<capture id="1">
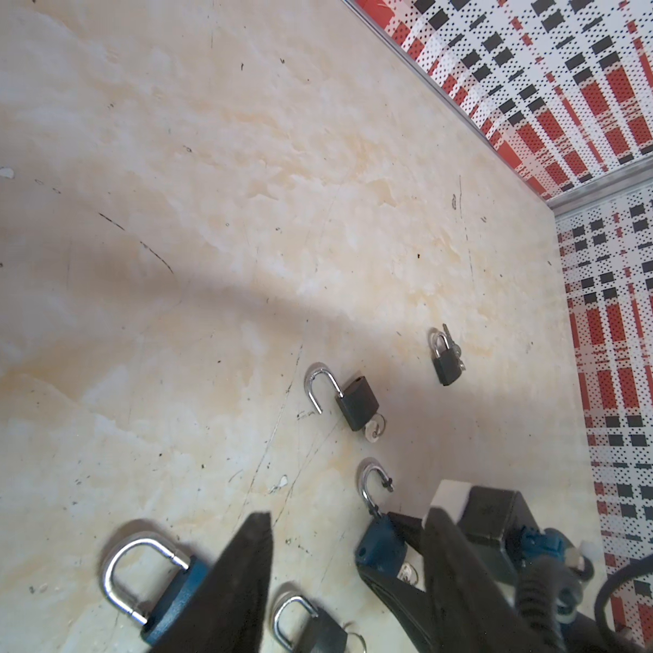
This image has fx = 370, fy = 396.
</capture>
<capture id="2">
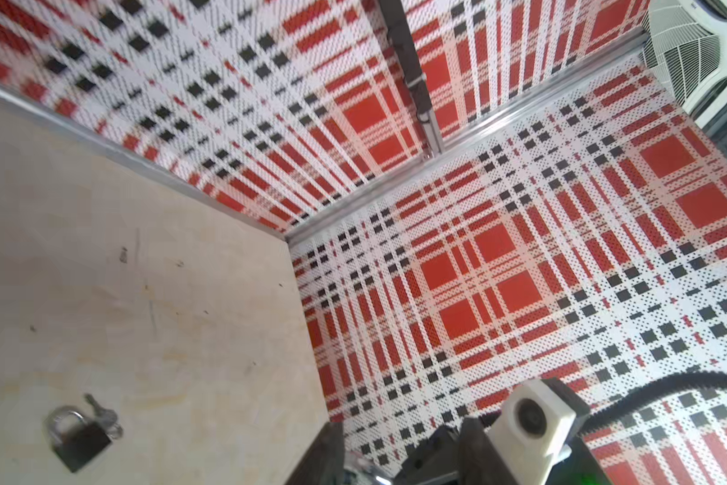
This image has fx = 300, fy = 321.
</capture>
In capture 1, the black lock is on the right.
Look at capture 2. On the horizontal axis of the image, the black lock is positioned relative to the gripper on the left.
